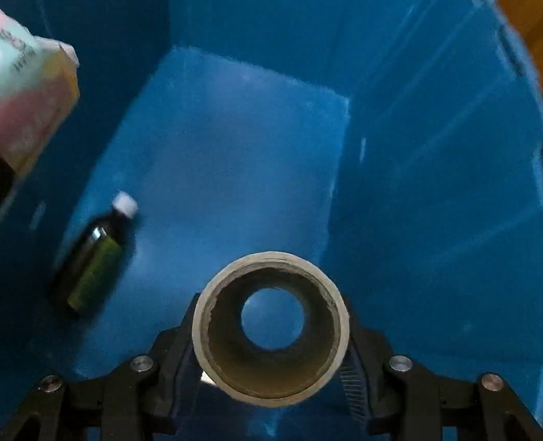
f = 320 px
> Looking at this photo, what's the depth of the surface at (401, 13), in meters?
0.329 meters
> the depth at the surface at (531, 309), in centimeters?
10.3 centimeters
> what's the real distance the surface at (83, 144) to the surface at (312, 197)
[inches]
11.7 inches
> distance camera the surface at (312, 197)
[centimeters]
41.5 centimeters
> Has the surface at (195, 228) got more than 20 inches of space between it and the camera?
No
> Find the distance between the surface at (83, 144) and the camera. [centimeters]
32.2 centimeters
